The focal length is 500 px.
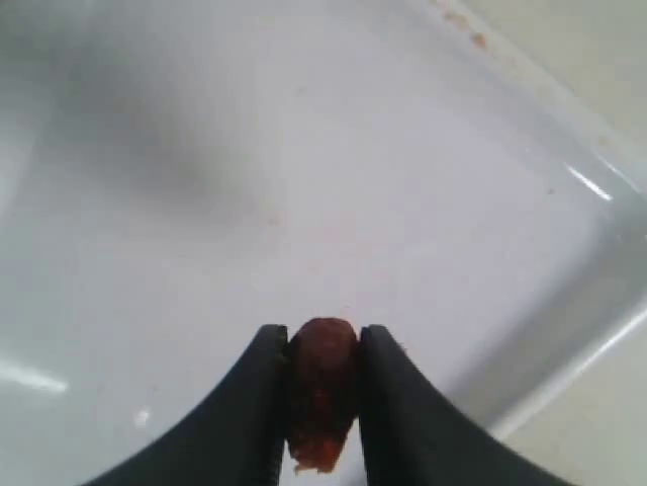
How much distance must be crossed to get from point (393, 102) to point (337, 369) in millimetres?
79

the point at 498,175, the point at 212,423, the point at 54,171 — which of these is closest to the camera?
the point at 212,423

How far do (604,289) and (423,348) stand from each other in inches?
2.30

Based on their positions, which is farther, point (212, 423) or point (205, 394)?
point (205, 394)

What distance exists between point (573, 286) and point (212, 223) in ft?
0.378

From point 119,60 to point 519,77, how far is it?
0.115 meters

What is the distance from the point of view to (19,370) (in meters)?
0.201

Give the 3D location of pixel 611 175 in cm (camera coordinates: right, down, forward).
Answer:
(7.8, -1.3, 13.7)

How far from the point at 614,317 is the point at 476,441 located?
0.113 meters

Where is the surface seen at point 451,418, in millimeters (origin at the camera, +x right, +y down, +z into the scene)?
(20, 30, 78)

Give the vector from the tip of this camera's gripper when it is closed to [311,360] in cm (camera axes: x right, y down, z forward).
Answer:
(-0.1, -0.4, -1.8)

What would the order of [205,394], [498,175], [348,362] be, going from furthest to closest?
[205,394]
[498,175]
[348,362]

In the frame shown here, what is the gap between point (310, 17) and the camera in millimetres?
139

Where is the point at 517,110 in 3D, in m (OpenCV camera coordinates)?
(0.053, -0.030, 0.135)

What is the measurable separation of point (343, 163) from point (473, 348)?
76 millimetres

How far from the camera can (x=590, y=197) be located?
0.143 metres

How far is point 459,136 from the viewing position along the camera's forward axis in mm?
145

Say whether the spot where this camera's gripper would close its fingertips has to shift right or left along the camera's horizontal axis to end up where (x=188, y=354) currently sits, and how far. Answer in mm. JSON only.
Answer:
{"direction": "left", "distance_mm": 49}

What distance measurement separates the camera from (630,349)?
6.38 inches

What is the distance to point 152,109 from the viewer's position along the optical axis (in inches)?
6.11

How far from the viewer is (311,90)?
0.146 meters

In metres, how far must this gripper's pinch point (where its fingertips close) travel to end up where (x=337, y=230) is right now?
0.050

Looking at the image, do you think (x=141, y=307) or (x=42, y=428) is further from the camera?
(x=42, y=428)

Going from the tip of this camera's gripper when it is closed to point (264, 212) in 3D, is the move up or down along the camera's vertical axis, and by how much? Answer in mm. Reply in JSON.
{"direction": "up", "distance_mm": 36}

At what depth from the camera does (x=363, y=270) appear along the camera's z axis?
164 millimetres

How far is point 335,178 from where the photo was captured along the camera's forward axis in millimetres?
154

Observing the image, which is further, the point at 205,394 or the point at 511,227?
the point at 205,394
